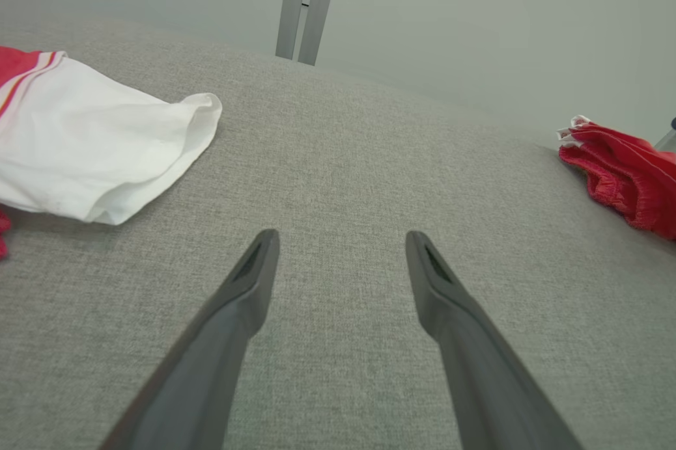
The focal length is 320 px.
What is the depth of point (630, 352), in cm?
18.5
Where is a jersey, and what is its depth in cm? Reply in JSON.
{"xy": [65, 143], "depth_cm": 16.7}
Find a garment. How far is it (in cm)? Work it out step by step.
Position in the image: (645, 186)
Opposite edges: (640, 229), (675, 157)
Apparent span = √((675 − 640)² + (229 − 157)²) = 80 px
Physical span ≈ 7.3 cm
Distance from the camera = focal length × physical span ÷ apparent span = 320 × 7.3 ÷ 80 = 29.2 cm
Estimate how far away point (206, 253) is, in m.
0.152
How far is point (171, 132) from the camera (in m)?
0.181
